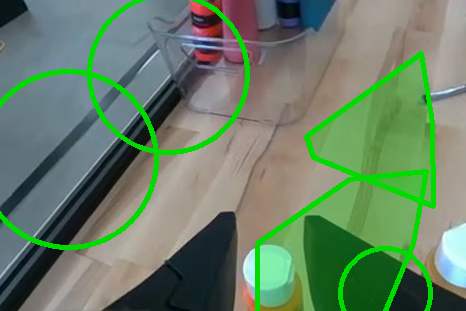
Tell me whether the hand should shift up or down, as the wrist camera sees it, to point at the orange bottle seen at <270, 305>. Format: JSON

{"answer": "down"}

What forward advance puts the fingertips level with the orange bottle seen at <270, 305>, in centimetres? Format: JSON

{"answer_cm": 8.1}

